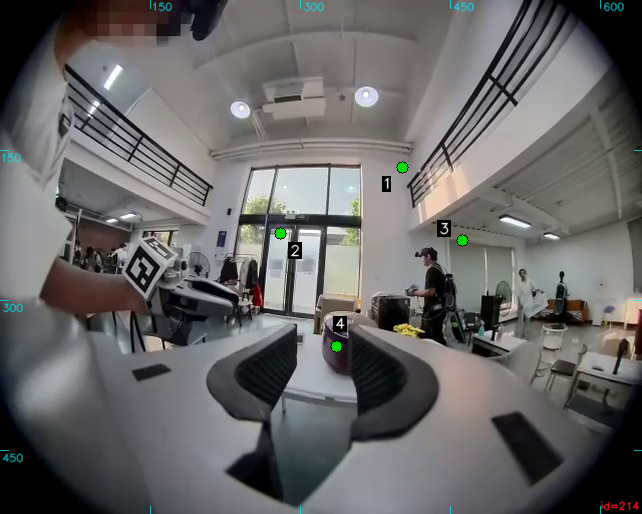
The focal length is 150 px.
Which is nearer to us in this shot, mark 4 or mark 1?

mark 4

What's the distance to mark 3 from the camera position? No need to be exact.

3.4 meters

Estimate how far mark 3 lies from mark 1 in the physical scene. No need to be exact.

2.7 meters

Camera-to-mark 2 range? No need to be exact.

4.1 meters

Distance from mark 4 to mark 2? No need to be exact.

3.8 meters

